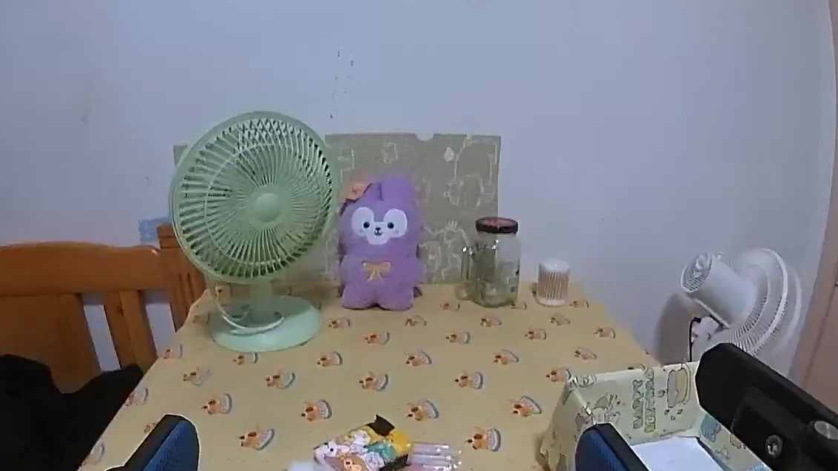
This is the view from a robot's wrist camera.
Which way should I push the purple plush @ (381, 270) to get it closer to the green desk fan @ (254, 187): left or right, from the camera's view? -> Left
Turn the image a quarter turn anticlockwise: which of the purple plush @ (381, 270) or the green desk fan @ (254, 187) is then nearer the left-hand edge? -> The green desk fan
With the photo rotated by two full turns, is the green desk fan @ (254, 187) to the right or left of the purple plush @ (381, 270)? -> Left
